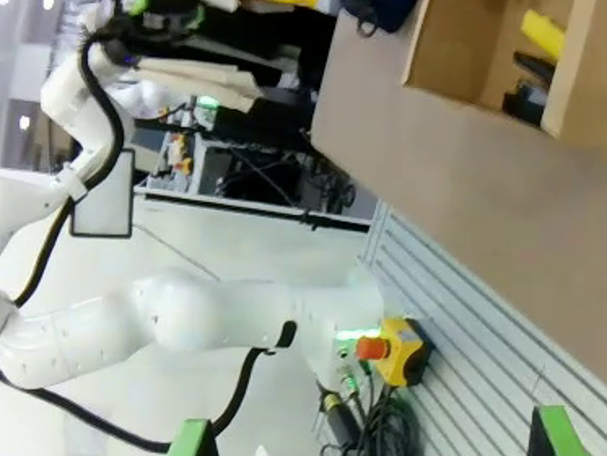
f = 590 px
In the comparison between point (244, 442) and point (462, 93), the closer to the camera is point (462, 93).
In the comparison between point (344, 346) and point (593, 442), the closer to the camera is point (593, 442).
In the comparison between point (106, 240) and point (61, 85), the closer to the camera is point (61, 85).
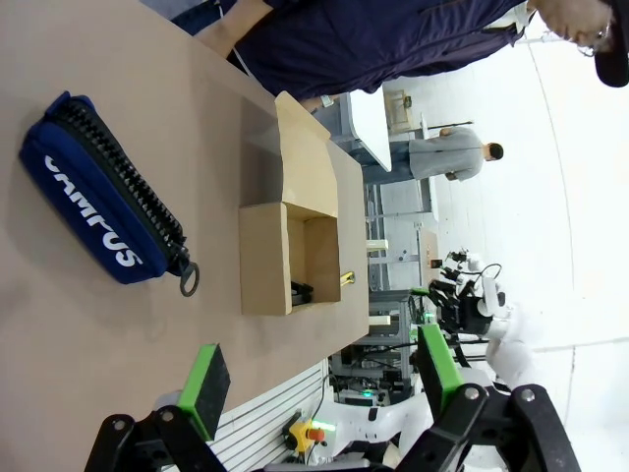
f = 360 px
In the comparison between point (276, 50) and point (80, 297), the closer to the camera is point (80, 297).
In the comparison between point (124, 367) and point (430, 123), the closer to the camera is point (124, 367).
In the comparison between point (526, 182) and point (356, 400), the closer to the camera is point (356, 400).
